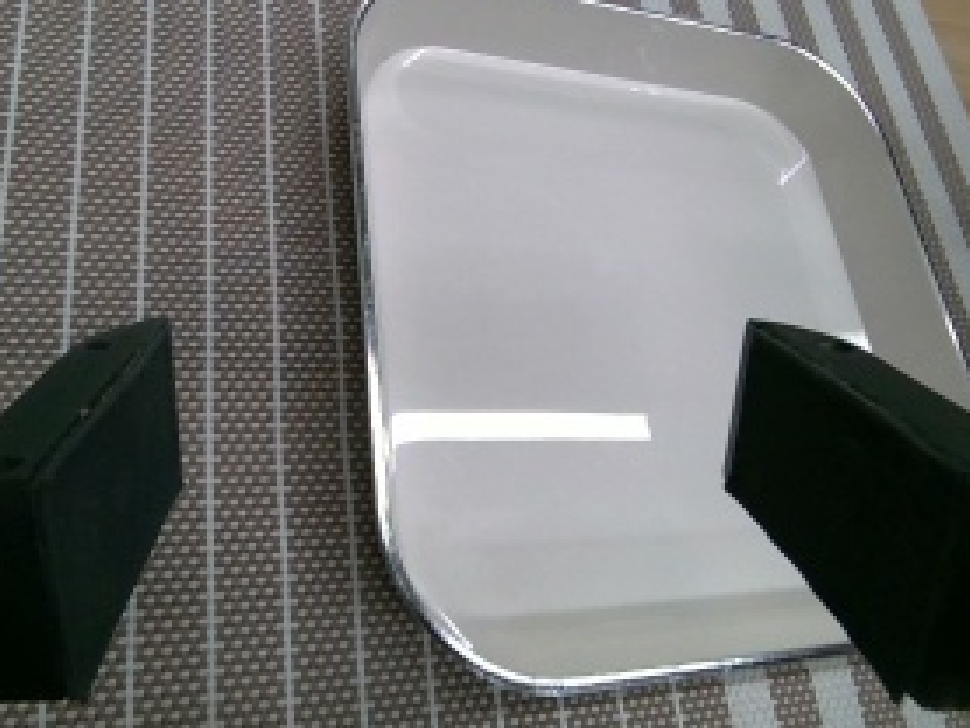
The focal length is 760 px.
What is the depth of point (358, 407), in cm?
14.9
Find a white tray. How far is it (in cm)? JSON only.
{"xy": [628, 183], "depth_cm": 19.3}
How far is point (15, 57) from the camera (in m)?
0.15
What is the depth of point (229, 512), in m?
0.13
